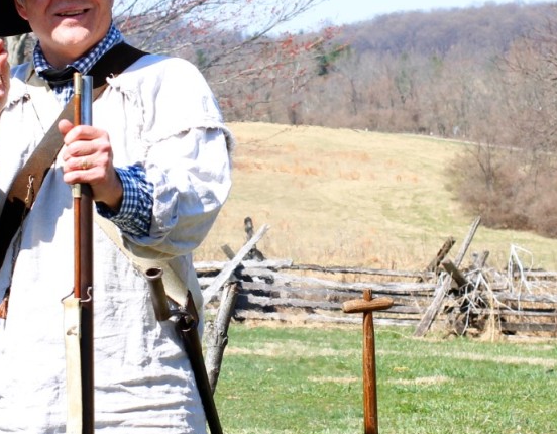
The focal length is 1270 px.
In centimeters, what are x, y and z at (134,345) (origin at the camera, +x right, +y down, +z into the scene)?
(-28, 25, 245)

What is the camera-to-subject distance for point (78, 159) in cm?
217

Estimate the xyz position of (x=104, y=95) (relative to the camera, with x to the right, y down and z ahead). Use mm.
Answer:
(-349, -244, 2529)

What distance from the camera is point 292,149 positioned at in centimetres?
6181

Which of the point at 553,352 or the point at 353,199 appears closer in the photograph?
the point at 553,352

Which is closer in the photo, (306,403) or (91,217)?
(91,217)

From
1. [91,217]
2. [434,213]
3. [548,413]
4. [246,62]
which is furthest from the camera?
[434,213]

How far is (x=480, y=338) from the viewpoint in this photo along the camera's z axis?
19071 mm

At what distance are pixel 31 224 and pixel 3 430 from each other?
0.41 metres

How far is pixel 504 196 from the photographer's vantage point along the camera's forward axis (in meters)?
51.6

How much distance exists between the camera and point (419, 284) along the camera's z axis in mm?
20762

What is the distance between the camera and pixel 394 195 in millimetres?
54722

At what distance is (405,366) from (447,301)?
5.26 m

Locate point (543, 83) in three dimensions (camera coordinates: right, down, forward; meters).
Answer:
(4.71, -2.38, 22.62)

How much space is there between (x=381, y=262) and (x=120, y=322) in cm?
2757

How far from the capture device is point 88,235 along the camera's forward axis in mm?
2191

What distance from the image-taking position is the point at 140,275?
247 centimetres

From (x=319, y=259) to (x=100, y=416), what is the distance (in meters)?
27.5

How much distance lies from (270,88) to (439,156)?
164 feet

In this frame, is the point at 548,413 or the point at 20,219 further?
the point at 548,413

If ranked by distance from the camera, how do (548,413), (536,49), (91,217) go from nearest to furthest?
1. (91,217)
2. (548,413)
3. (536,49)

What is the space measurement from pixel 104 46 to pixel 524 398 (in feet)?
31.9

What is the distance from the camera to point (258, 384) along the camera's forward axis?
41.3 ft
